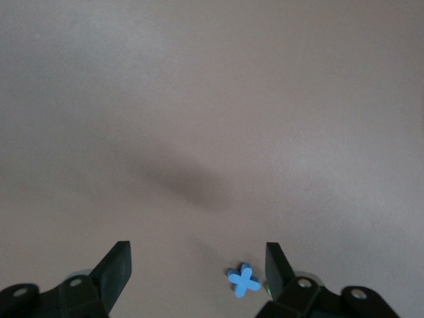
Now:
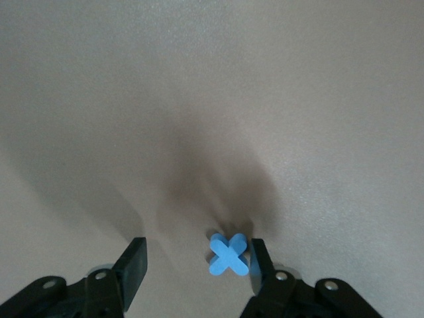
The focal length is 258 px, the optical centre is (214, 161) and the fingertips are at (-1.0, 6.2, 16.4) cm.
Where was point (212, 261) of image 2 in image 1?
[235, 288]
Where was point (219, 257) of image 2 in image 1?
[238, 284]
